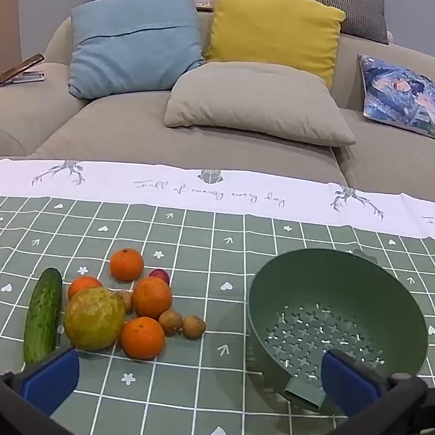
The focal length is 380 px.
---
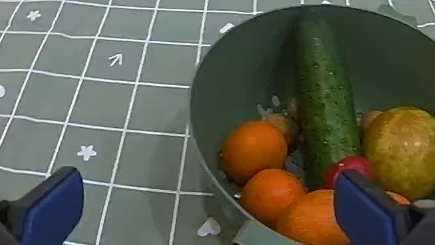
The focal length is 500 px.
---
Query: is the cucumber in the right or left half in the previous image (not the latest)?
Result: left
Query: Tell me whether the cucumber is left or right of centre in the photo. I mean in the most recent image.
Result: right
